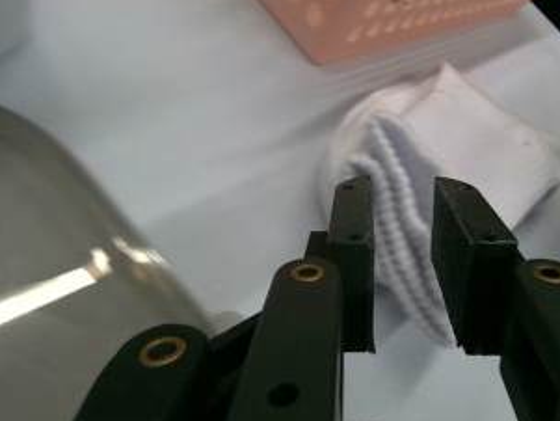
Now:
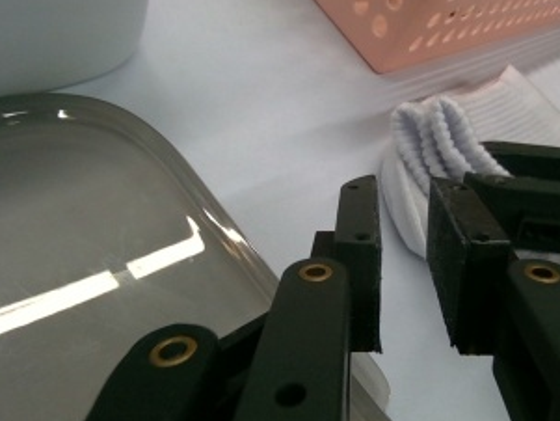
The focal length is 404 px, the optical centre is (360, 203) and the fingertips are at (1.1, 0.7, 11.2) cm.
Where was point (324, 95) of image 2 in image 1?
[255, 89]
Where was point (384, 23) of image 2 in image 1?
[319, 11]
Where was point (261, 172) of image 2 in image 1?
[178, 176]
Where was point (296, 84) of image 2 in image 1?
[223, 76]
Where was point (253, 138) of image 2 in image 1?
[170, 138]
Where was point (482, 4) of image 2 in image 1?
out of view
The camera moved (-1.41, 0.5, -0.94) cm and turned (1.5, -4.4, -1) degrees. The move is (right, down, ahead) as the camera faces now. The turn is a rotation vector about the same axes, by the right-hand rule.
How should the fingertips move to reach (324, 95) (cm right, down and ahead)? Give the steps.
Same point in image 1: (255, 89)
Lens distortion: small
With the camera's turn undone = (255, 89) rotated by (-1.5, 4.4, 1) degrees = (290, 101)
Parallax in x = 290 - 324 = -34 px
Pixels from centre = 290 - 360 = -70 px
Depth = (focal length * move right - pixels from centre * move ahead) / parallax = (404 * (-1.41) - (-70) * (-0.94)) / (-34) = (-569.64 - 65.8) / (-34) = -635.44 / (-34) = 18.7 cm
Right of the camera = (x - centre x) * depth / focal length = (324 - 360) * 18.7 / 404 = -1.7 cm
Down from the camera = (y - centre y) * depth / focal length = (95 - 203) * 18.7 / 404 = -5.0 cm
Offset = (right, down, depth) - fingertips = (-1.7, -5.0, 18.7) - (1.1, 0.7, 11.2) = (-2.8, -5.7, 7.5) cm
Between the fingers? no
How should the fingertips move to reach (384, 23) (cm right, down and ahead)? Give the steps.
Same point in image 1: (319, 11)
Lens distortion: small
With the camera's turn undone = (319, 11) rotated by (-1.5, 4.4, 1) degrees = (354, 24)
Parallax in x = 354 - 384 = -30 px
Pixels from centre = 354 - 360 = -6 px
Depth = (focal length * move right - pixels from centre * move ahead) / parallax = (404 * (-1.41) - (-6) * (-0.94)) / (-30) = (-569.64 - 5.64) / (-30) = -575.28 / (-30) = 19.2 cm
Right of the camera = (x - centre x) * depth / focal length = (384 - 360) * 19.2 / 404 = 1.1 cm
Down from the camera = (y - centre y) * depth / focal length = (23 - 203) * 19.2 / 404 = -8.6 cm
Offset = (right, down, depth) - fingertips = (1.1, -8.6, 19.2) - (1.1, 0.7, 11.2) = (0.0, -9.3, 8.0) cm
Between the fingers? no
